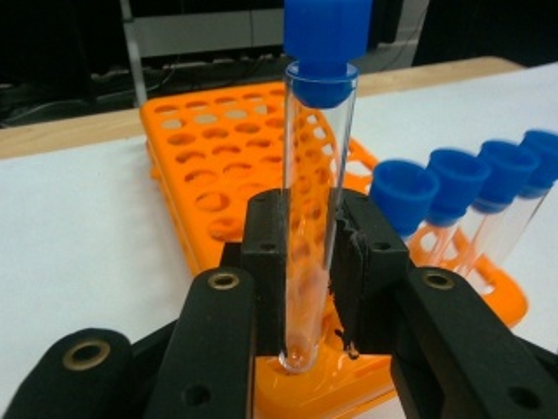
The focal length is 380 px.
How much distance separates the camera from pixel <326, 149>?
6.7cm
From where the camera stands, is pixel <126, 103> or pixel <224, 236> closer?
pixel <224, 236>
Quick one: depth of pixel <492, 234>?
14.1cm
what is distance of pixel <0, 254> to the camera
22.0cm
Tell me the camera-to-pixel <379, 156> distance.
33.0cm
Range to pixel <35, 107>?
165.4cm
